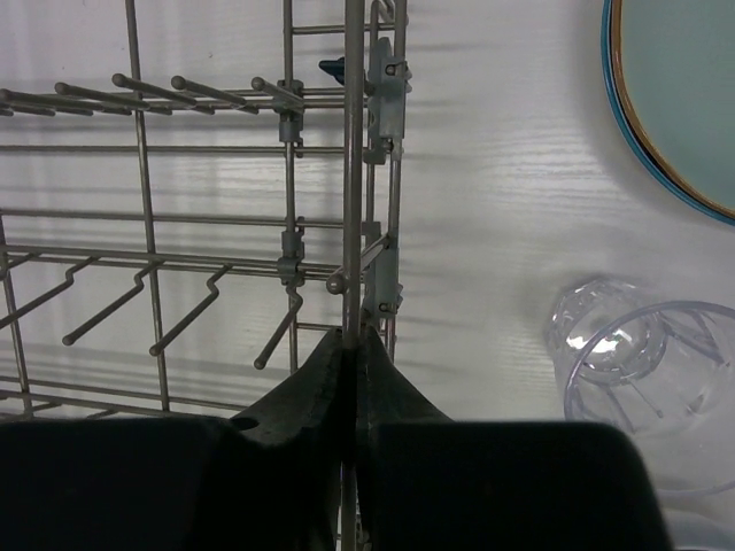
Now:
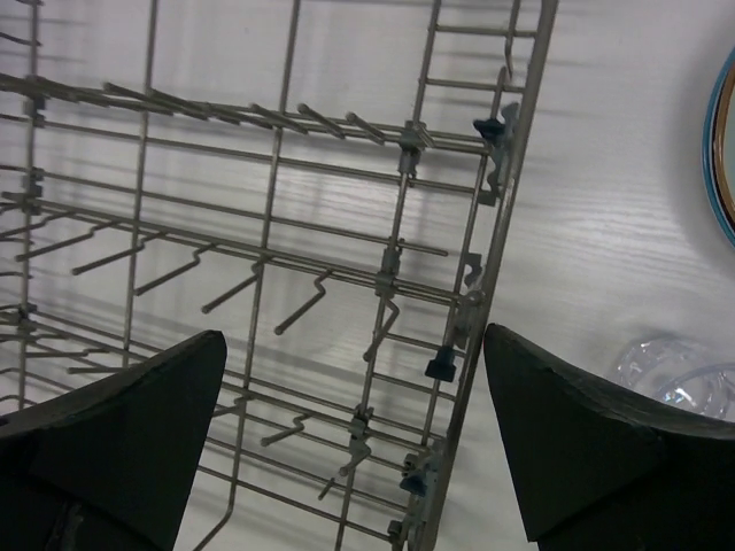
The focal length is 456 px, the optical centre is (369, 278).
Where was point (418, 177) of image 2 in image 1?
[307, 144]
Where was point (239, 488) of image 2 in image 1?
hidden
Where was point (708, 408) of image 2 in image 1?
[649, 344]
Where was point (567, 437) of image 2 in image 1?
on the gripper
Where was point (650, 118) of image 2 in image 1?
[547, 43]
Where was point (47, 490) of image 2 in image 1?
on the gripper
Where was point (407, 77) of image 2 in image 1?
[278, 33]
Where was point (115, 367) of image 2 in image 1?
[22, 410]
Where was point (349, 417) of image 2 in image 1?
hidden
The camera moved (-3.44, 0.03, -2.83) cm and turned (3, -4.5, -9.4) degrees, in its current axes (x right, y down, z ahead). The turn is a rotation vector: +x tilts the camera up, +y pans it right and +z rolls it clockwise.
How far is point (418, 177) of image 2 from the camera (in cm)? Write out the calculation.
Same point in image 1: (307, 144)
Lens distortion: small
Without the rotation = (307, 144) rotated by (-3, 4.5, 9.4) degrees = (364, 165)
Disparity in x = 364 - 418 = -54 px
Pixels from centre = 364 - 369 = -5 px
Depth = (focal length * move right - pixels from centre * move ahead) / disparity = (456 * (-3.44) - (-5) * (-2.83)) / (-54) = (-1568.64 - 14.15) / (-54) = -1582.79 / (-54) = 29.3 cm
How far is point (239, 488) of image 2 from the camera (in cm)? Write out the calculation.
Same point in image 1: hidden, so can't triangulate
Estimated depth ≈ 36.9 cm
